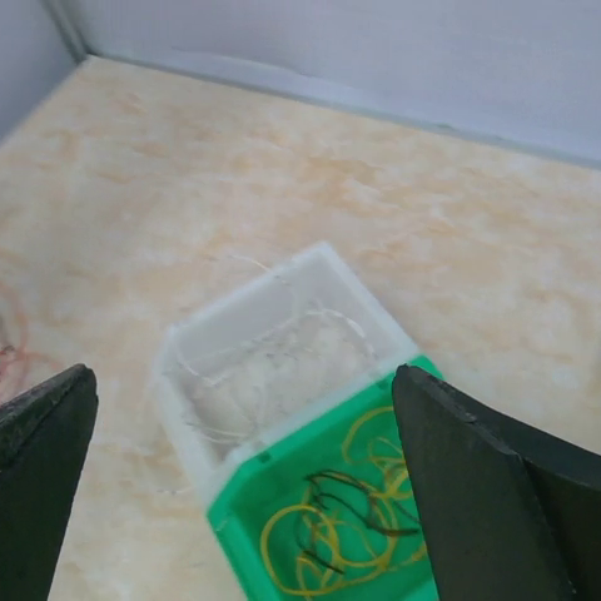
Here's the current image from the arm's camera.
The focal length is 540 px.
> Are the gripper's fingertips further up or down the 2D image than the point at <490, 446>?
up
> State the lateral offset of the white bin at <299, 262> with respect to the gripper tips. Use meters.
0.033 m right
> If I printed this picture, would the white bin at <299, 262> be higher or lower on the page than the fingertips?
higher
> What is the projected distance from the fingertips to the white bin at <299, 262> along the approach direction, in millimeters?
roughly 212 mm
